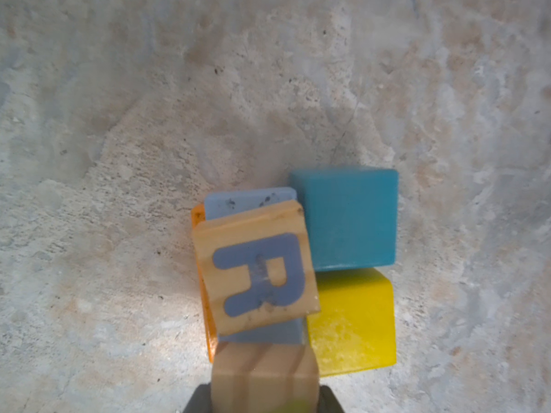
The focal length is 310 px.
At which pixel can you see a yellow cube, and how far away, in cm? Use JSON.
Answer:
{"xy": [352, 320], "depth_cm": 10.3}

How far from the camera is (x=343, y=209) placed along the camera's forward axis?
0.319 feet

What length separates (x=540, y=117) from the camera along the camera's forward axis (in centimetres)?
13.3

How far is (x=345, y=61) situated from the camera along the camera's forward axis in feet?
0.396

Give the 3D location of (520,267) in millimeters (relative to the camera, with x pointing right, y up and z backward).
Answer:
(108, -26, -143)

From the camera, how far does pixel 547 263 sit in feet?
0.472

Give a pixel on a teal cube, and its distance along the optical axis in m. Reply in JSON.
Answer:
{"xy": [352, 218], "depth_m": 0.098}

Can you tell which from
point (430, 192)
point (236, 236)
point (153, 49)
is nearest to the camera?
point (236, 236)

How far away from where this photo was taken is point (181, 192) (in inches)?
4.73

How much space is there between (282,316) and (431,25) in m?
0.114

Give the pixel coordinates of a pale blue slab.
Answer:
(247,203)

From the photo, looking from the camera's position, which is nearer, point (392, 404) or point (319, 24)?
point (319, 24)

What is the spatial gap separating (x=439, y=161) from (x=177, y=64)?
109 mm

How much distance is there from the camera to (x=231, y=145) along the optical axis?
120mm

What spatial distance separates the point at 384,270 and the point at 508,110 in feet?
0.254

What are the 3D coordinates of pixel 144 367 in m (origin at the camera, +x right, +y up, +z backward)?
(-0.058, -0.066, -0.129)

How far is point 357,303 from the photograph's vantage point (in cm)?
10.2

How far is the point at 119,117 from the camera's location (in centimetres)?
11.4

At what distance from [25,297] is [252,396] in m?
0.105

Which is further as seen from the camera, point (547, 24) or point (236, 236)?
point (547, 24)
